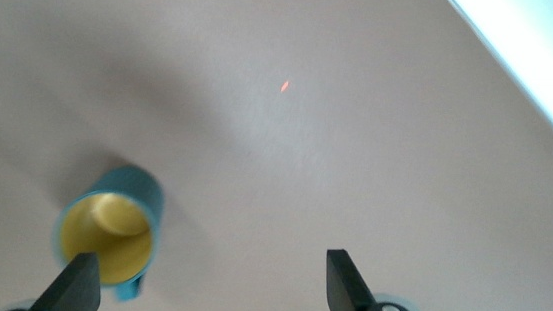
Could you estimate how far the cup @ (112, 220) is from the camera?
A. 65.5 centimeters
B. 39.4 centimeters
B.
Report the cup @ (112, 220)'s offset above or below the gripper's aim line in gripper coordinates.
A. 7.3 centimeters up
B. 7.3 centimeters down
B.
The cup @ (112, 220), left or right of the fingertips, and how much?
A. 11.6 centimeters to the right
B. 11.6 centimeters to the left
B.
